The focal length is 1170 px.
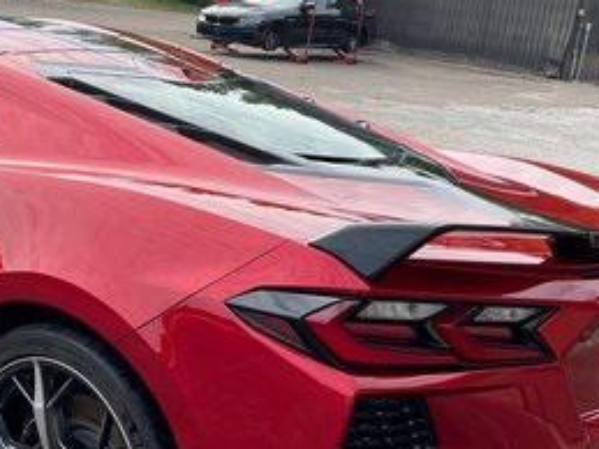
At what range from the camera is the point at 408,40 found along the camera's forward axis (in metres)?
34.0

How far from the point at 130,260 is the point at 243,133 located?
702 millimetres

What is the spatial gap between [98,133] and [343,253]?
0.86 m

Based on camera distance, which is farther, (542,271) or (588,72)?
(588,72)

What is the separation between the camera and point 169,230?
2.57 meters

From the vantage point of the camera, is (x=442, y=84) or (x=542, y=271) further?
(x=442, y=84)

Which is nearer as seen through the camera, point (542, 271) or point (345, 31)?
point (542, 271)

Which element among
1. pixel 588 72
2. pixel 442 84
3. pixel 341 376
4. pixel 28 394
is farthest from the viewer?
pixel 588 72

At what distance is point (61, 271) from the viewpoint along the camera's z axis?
2629 mm

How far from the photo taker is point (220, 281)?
8.02ft

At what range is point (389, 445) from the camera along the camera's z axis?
238cm

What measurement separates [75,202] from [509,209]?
1054mm

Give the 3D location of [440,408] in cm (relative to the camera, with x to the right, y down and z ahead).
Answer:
(28, 37, 240)

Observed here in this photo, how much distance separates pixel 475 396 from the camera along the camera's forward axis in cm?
243

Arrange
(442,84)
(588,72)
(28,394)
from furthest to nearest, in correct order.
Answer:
(588,72)
(442,84)
(28,394)

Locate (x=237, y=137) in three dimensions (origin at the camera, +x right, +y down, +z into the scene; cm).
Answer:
(-16, -23, 307)

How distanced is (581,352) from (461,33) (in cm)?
3086

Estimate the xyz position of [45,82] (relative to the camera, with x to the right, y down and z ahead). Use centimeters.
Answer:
(-68, -38, 312)

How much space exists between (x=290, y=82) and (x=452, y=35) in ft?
44.5

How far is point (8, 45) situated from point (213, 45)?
2343 centimetres

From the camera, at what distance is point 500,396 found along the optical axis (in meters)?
2.47

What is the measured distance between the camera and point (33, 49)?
340 centimetres

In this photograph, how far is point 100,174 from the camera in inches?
109
